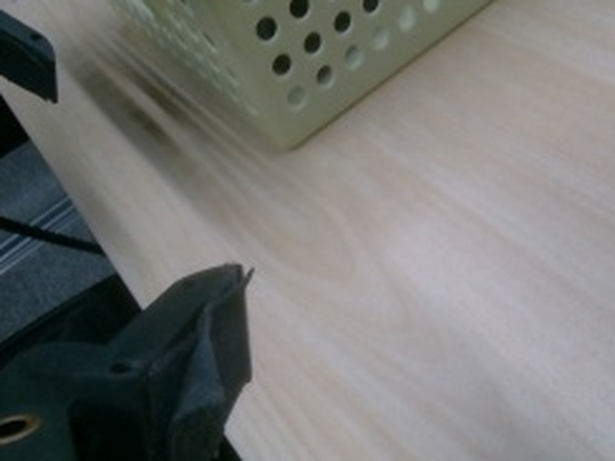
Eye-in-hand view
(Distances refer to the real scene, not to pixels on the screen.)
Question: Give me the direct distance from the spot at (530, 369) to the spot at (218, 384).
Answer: 10.6 centimetres

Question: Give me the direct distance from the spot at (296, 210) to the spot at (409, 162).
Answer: 4.9 centimetres

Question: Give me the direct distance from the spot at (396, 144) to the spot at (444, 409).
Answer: 11.3 centimetres

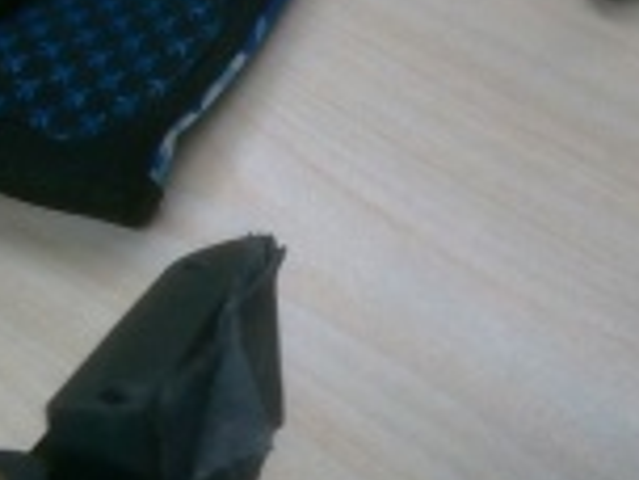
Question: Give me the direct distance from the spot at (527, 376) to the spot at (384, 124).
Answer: 5.4 centimetres

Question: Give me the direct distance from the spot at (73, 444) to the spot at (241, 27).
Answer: 11.7 centimetres

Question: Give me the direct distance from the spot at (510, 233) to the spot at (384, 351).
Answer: 2.9 centimetres

